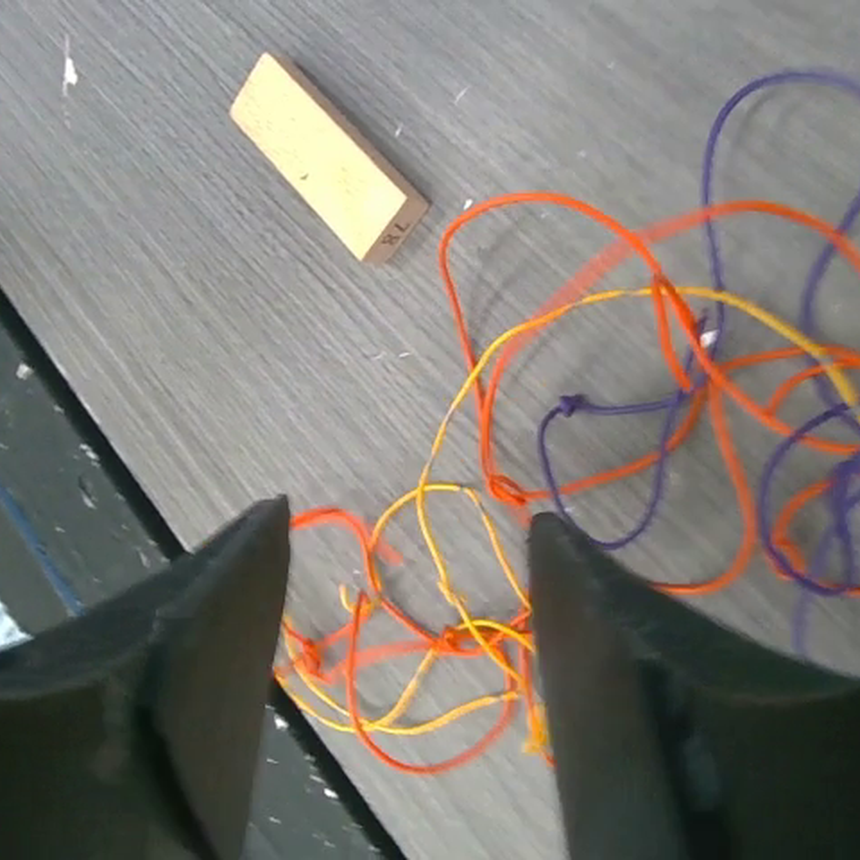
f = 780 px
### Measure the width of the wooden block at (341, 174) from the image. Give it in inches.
Close to 1.0 inches.

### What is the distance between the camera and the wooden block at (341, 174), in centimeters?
23.6 centimeters, roughly.

